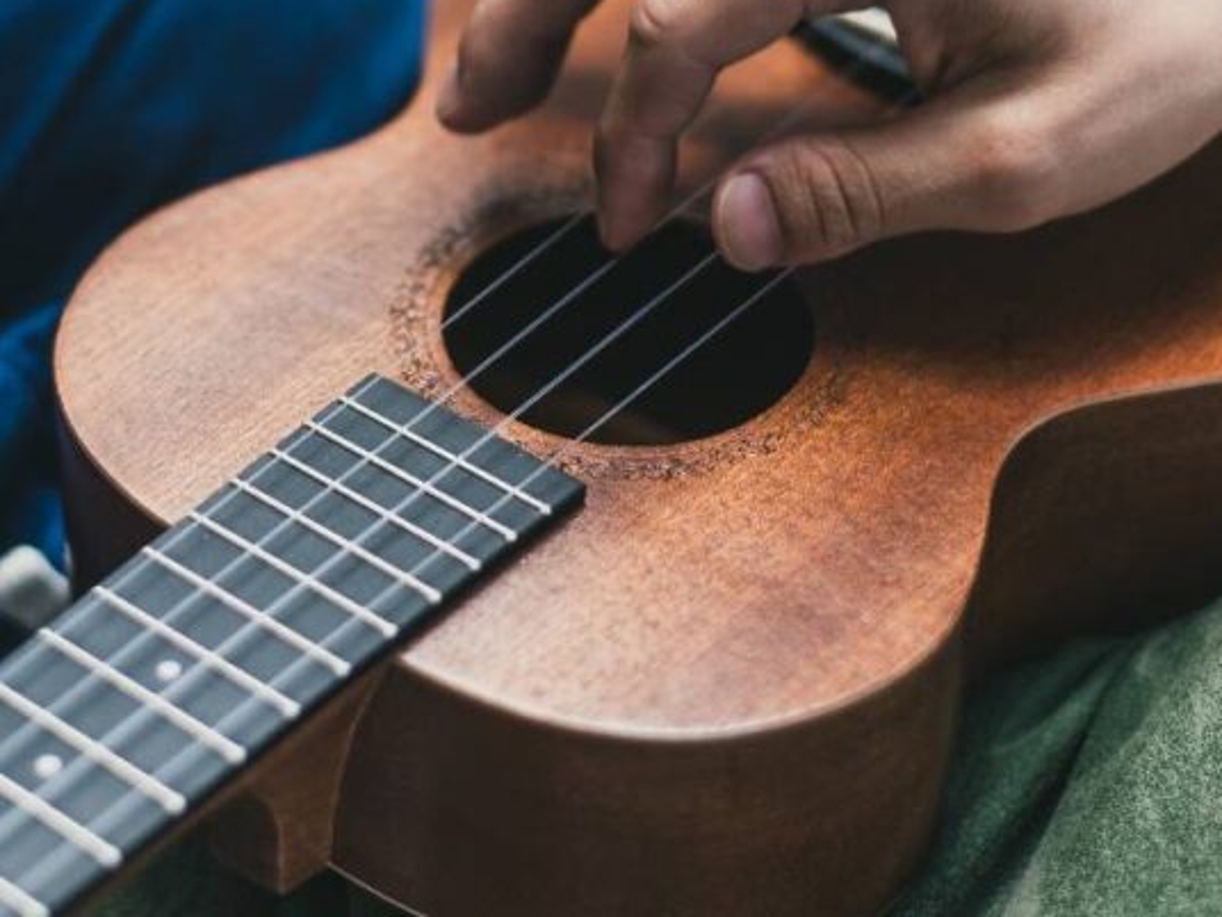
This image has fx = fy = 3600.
Q: How far back from the lens is the fret wire @ (343, 541)? In inches, please. Return JSON.
A: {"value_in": 20.3}
Q: I want to know how far point (213, 612) is from the camera. In inches, please. Return JSON.
A: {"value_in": 19.9}
Q: distance camera point (673, 660)
In inches, please. Return JSON.
A: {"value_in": 19.9}
Q: How far away from the viewer does the ukulele sound hole sit? In inches, please. Return JSON.
A: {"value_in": 23.3}
Q: how far is the ukulele sound hole @ (648, 354) from the fret wire @ (343, 541) in real life
In inches, please. Return JSON.
A: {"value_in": 3.6}
Q: i need the depth for point (876, 411)
In inches, please. Return JSON.
A: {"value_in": 21.9}
